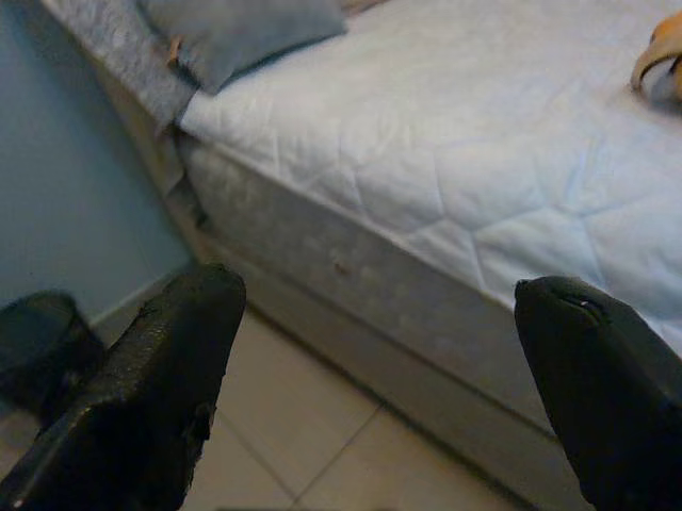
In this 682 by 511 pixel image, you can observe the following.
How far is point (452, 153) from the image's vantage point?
0.52 m

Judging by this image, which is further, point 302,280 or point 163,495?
point 302,280

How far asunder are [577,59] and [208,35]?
63.9 cm

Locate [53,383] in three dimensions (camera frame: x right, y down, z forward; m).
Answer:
(-0.637, 0.277, 0.929)

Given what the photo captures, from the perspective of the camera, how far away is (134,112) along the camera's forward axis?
2.910ft

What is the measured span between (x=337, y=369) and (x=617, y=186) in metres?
0.71

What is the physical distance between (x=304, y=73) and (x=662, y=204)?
64.4 cm

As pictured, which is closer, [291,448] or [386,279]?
[386,279]

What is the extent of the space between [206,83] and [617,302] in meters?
0.89

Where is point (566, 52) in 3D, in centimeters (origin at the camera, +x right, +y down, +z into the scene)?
(34.4, -32.0, 67.1)

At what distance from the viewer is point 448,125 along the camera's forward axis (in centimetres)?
56.9

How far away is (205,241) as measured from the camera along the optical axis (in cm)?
108.5

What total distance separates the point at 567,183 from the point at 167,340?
0.46 m

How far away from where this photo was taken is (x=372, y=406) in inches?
35.57

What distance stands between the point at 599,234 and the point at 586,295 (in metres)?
0.38

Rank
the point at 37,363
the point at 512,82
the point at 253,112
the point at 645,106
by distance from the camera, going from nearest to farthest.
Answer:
the point at 645,106, the point at 512,82, the point at 253,112, the point at 37,363

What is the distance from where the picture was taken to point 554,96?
1.848 feet

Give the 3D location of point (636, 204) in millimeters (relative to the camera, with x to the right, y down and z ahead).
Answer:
(271, -48, 401)

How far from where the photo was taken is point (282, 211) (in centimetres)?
72.7

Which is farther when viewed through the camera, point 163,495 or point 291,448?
point 291,448

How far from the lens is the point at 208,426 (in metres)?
0.08

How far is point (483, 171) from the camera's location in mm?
490

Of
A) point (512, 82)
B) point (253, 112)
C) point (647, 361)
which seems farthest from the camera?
point (253, 112)
